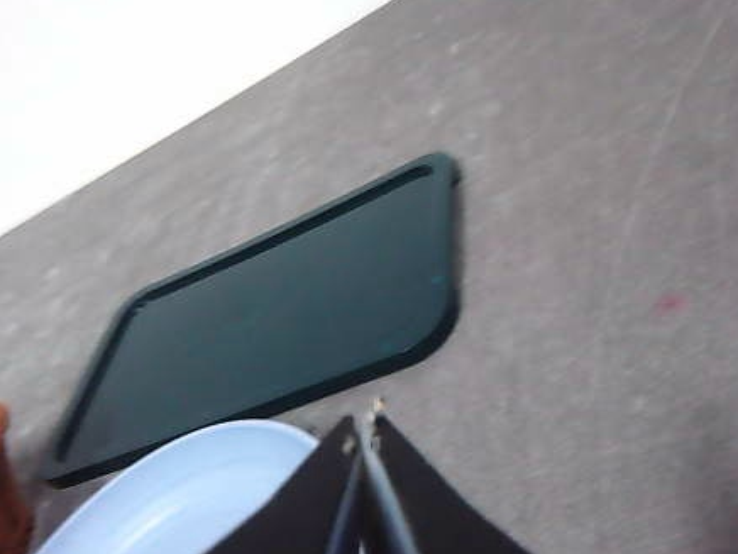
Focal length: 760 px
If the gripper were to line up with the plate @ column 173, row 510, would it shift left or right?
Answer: Left.
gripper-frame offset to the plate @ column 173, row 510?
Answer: 0.087 meters to the left; 0.149 meters down; 0.184 meters forward.
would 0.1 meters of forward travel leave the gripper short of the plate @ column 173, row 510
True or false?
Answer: True.
